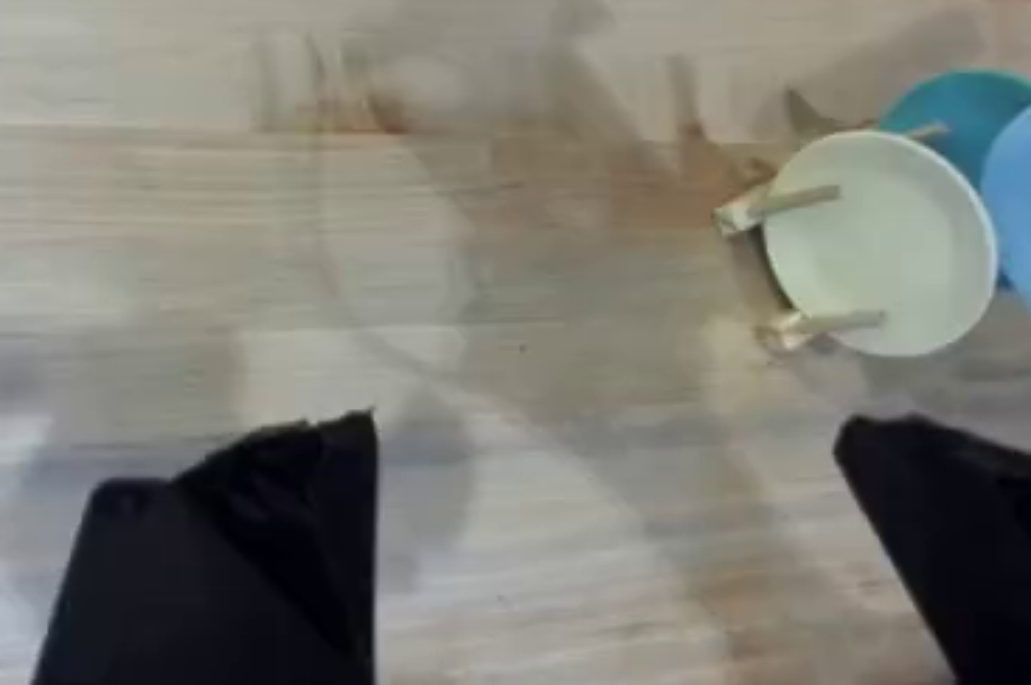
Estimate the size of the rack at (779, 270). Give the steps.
Real size ≈ 11.4 cm
Edge pixels: (817, 141), (916, 355)
Apparent size = √((916 − 817)² + (355 − 141)²) = 236 px
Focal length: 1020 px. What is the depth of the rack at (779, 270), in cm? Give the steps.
Depth = focal length × real size ÷ apparent size = 1020 × 11.4 ÷ 236 = 49.3 cm
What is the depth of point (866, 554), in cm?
56.8
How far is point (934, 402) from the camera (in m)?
0.58
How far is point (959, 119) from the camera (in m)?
0.50
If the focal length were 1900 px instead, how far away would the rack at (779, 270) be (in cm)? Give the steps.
Depth = focal length × real size ÷ apparent size = 1900 × 11.4 ÷ 236 = 91.8 cm
